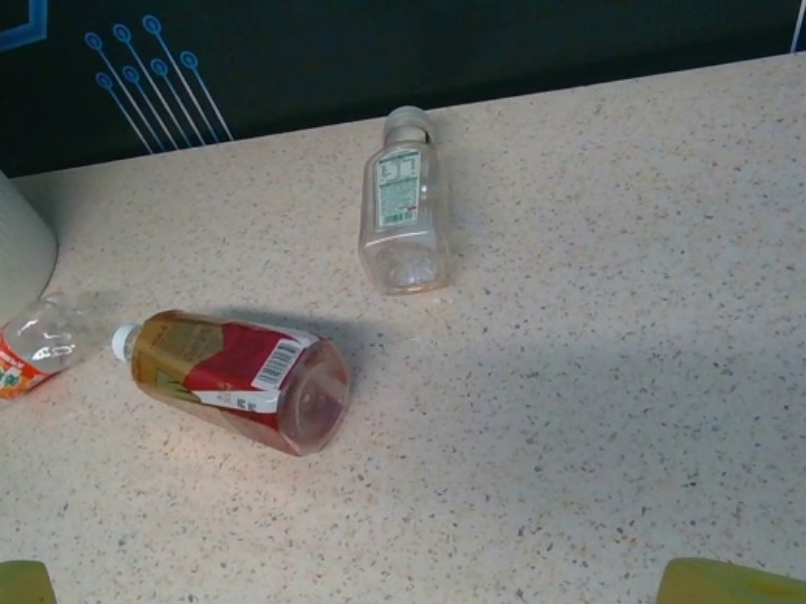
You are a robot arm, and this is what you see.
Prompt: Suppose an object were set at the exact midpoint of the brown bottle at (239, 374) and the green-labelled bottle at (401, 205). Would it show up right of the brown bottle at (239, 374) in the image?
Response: Yes.

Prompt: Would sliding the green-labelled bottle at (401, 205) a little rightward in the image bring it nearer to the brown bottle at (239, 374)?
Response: No.

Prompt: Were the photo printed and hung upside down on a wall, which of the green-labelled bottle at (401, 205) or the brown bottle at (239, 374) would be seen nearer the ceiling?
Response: The brown bottle.

